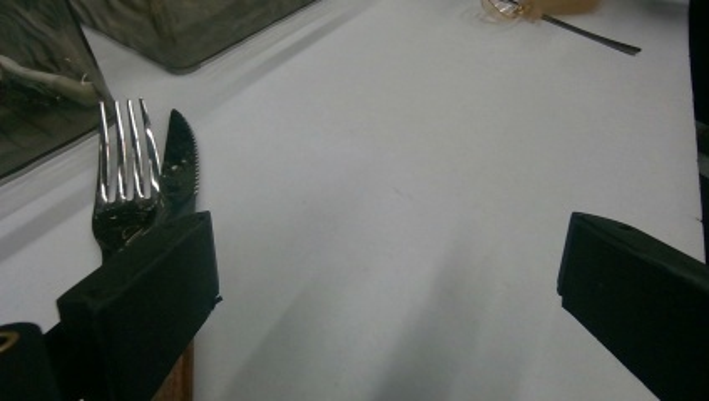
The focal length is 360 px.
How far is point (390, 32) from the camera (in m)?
0.253
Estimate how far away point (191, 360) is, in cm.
11.2
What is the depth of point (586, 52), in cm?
27.2
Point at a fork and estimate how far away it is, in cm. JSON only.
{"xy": [126, 194], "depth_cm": 14.5}
